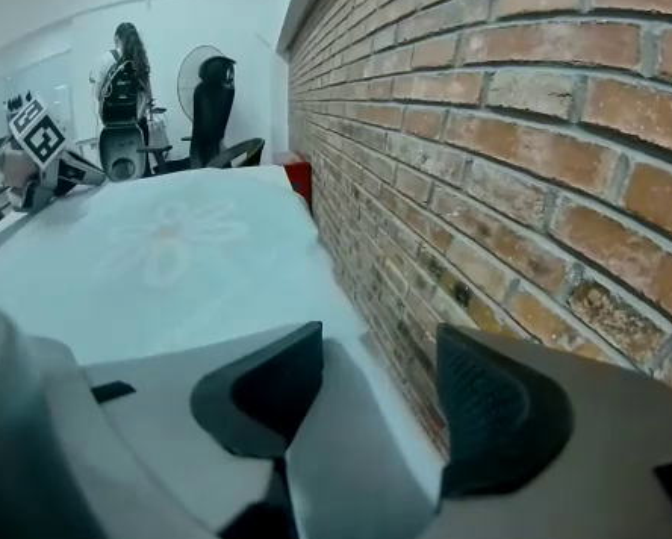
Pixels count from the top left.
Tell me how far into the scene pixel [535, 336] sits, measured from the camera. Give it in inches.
It's roughly 8.8 in from the lens.
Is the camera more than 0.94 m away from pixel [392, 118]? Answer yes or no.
no
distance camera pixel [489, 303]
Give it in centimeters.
The depth is 28.6 cm.
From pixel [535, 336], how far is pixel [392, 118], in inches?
Approximately 18.4 in.
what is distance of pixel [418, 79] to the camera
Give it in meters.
Pixel [418, 79] sits about 0.291 m away.
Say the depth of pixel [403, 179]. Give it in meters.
Depth: 0.418 m.
